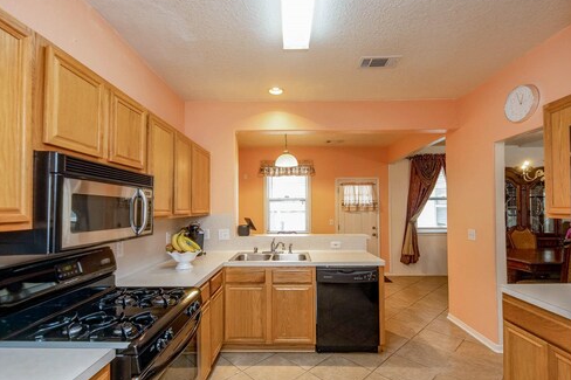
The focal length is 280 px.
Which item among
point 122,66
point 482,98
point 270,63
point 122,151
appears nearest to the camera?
point 122,151

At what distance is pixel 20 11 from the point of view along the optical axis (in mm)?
1343

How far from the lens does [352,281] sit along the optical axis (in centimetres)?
253

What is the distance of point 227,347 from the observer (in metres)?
2.55

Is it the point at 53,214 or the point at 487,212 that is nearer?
the point at 53,214

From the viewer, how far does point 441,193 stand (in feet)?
18.6

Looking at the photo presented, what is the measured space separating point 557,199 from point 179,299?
2.34m

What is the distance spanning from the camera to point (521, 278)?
353cm

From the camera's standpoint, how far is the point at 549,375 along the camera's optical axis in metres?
1.39

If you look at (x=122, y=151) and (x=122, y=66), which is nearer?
(x=122, y=151)

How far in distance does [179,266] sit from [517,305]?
93.0 inches

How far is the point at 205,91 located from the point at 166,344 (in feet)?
8.45

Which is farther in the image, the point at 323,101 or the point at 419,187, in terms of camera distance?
the point at 419,187

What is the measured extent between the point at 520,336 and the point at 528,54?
88.5 inches

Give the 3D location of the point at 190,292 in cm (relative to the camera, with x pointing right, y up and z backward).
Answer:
(-59, -64, -163)

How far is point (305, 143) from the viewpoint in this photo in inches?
214

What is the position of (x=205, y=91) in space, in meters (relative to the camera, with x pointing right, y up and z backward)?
(-0.87, 1.04, -3.05)

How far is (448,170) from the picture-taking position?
11.6ft

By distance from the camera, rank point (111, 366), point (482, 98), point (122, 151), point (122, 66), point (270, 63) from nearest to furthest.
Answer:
1. point (111, 366)
2. point (122, 151)
3. point (122, 66)
4. point (270, 63)
5. point (482, 98)

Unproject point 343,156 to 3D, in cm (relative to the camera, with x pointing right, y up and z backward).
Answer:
(118, 66, -580)

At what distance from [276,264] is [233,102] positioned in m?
1.95

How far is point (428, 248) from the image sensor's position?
5559 millimetres

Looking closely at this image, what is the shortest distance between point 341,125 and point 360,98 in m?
0.36
